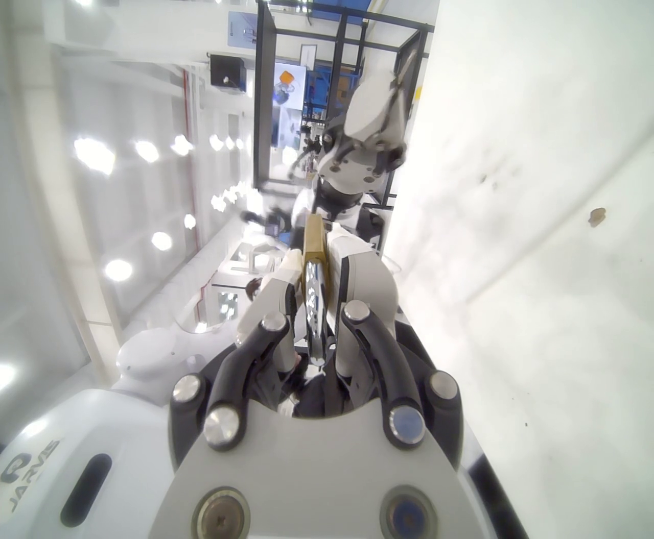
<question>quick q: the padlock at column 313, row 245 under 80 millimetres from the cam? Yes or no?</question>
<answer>No.</answer>
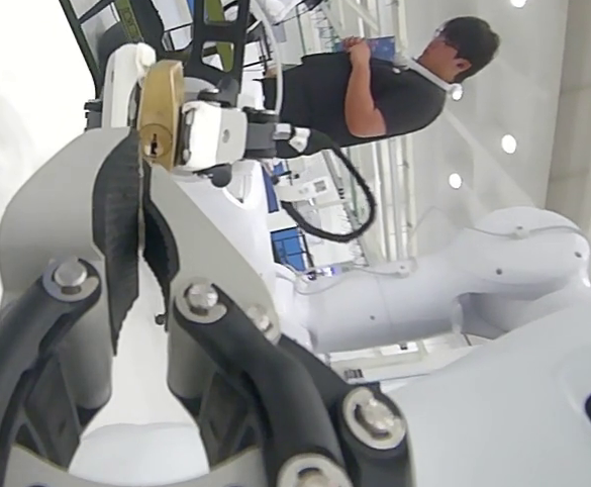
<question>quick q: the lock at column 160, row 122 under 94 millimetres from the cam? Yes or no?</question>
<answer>No.</answer>
